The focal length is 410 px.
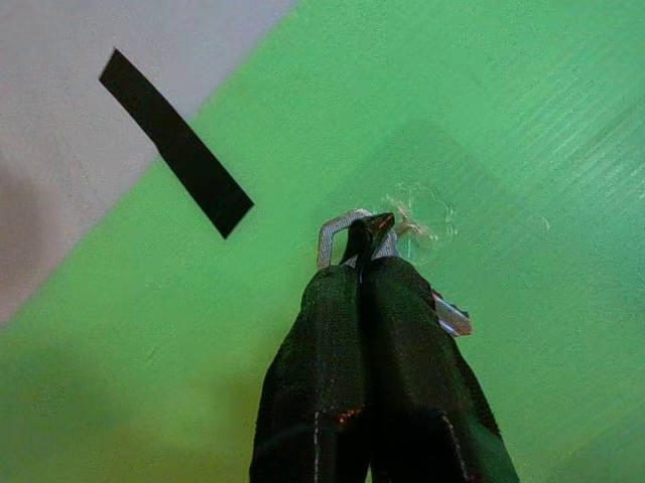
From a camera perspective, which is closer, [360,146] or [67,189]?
[360,146]

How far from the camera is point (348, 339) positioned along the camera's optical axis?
0.223 ft

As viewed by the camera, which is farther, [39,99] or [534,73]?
[39,99]

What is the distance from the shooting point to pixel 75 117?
0.187m

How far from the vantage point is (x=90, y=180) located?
17.7cm

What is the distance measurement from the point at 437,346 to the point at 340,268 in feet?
0.122

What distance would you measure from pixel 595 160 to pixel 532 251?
0.030m

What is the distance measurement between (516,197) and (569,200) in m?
0.013

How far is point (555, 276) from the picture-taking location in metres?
0.109

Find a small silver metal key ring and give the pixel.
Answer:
[337, 229]

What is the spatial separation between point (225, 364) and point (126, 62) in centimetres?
13.9

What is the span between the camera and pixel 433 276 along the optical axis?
4.63 inches

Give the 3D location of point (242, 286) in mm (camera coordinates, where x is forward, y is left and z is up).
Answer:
(140, 28, -17)

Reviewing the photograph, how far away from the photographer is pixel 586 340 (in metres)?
0.104

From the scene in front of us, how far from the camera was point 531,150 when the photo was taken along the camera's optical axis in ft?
0.382

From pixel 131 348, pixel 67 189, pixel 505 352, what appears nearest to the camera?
pixel 505 352

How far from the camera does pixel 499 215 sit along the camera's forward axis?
0.380 ft

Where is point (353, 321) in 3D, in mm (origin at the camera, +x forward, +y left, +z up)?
(73, -5, -15)
